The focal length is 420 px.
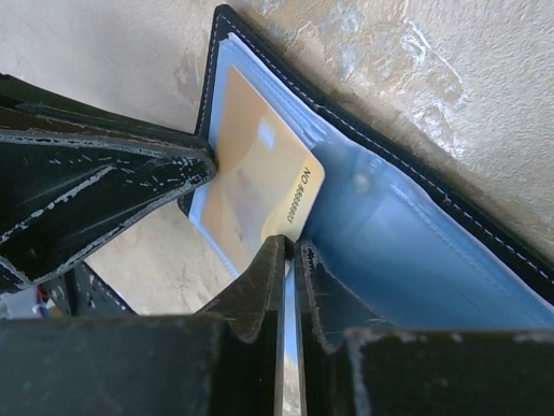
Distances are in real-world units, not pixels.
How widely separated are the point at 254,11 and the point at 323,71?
0.035 m

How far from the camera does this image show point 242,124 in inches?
5.81

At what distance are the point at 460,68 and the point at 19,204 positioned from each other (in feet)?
0.486

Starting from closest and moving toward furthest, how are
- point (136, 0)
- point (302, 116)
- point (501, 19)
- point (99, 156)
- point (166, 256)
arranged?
point (501, 19) < point (302, 116) < point (99, 156) < point (136, 0) < point (166, 256)

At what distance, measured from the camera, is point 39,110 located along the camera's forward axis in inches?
5.67

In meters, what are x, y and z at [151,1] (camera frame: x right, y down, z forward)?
(-0.054, -0.089, 0.181)

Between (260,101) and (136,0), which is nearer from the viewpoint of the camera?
(260,101)

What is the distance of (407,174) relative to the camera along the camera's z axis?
112 mm

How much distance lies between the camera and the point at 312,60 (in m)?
0.131

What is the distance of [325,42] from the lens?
0.125 metres

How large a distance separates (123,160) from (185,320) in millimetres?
129

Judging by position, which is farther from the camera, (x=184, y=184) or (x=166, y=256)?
(x=166, y=256)

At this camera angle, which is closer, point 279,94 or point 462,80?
point 462,80

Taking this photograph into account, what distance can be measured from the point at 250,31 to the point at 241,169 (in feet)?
0.157

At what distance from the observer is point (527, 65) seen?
89 millimetres

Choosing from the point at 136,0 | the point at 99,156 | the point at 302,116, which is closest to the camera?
the point at 302,116

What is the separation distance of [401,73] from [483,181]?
0.035 m

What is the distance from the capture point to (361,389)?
32 millimetres

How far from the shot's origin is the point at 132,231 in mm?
273

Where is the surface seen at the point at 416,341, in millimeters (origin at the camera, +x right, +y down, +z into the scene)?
(11, 10, 33)

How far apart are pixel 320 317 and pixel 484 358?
0.049m

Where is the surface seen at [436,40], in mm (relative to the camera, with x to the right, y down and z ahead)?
(40, -42, 102)

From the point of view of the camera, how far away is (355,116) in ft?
0.412
